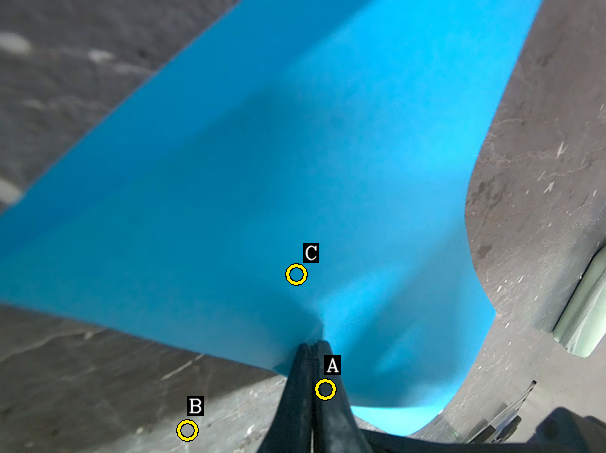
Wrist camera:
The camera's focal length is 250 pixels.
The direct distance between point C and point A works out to 0.031 m.
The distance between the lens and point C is 0.079 m.
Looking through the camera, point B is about 0.085 m away.
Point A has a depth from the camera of 0.074 m.
